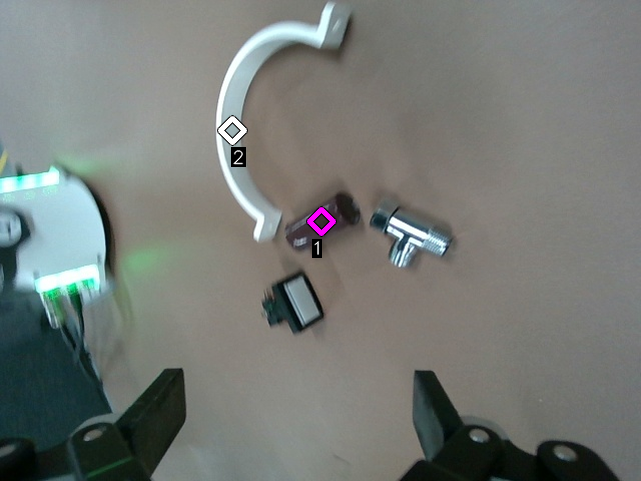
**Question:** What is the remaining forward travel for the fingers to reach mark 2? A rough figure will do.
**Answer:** about 8 in

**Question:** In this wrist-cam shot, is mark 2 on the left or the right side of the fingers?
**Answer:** left

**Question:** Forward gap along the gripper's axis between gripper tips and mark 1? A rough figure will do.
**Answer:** about 6 in

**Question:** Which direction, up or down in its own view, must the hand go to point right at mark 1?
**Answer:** up

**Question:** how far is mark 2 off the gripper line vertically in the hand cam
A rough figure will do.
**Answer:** up 6 in

